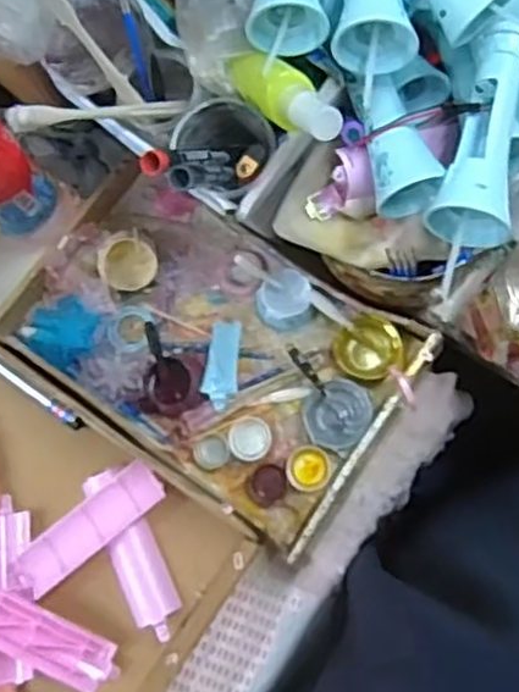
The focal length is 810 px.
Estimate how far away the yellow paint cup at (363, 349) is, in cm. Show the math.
Endpoints: (330, 349), (404, 349)
Actual span ≈ 5.8 cm
Span in the image = 404 - 330 = 74 px
Depth = focal length * actual span / span in the image = 810 * 5.8 / 74 = 63.5 cm
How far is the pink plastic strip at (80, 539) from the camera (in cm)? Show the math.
Endpoints: (15, 589), (151, 472)
Actual span ≈ 13.1 cm
Span in the image = sqrt((151 - 15)^2 + (589 - 472)^2) = 179 px
Depth = focal length * actual span / span in the image = 810 * 13.1 / 179 = 59.3 cm
